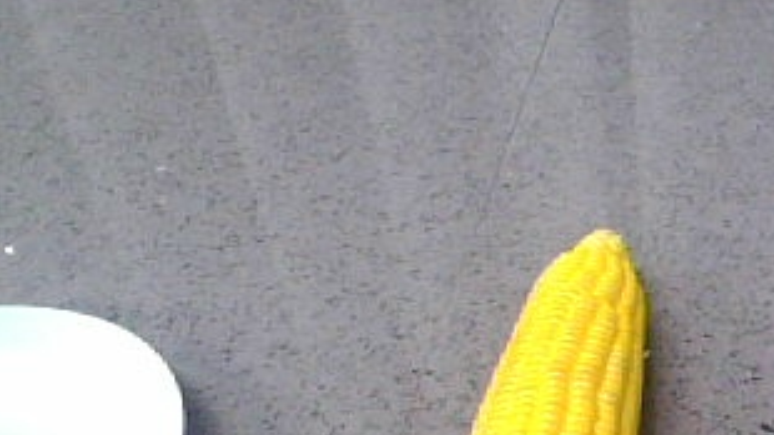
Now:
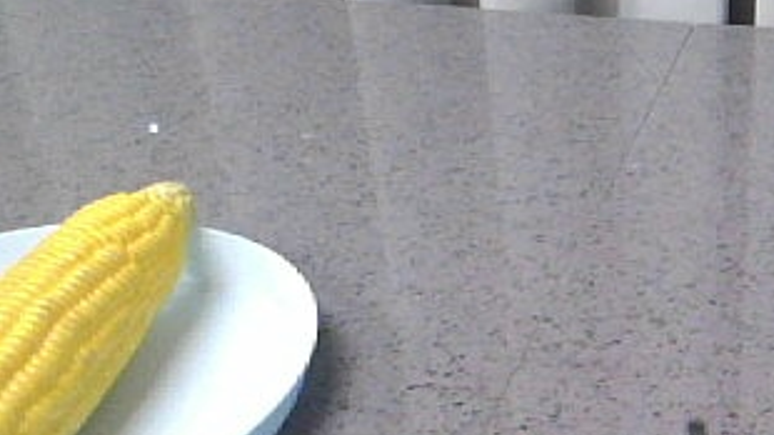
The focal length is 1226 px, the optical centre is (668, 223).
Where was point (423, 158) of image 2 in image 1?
[287, 185]
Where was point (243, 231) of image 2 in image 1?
[96, 296]
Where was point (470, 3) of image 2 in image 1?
out of view
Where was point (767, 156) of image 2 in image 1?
[645, 150]
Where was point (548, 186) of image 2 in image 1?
[421, 207]
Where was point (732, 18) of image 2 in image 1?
out of view
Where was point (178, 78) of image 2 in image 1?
[16, 107]
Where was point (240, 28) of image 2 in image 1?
[80, 38]
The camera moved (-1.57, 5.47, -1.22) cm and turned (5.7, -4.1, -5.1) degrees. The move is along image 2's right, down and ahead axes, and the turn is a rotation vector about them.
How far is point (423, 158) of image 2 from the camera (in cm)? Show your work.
Match in image 1: (287, 185)
Lens distortion: small
With the camera's turn undone = (287, 185) rotated by (-5.7, 4.1, 5.1) degrees = (380, 277)
Disparity in y = 277 − 158 = 119 px
Pixels from centre = 277 − 223 = 54 px
Depth = (focal length × move down − pixels from centre × move ahead) / disparity = (1226 × 5.47 − 54 × (-1.22)) / 119 = (6706.22 − (-65.88)) / 119 = 6772.1 / 119 = 56.9 cm
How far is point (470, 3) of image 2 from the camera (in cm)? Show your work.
Match in image 1: out of view, so can't triangulate
Estimated depth ≈ 78.9 cm
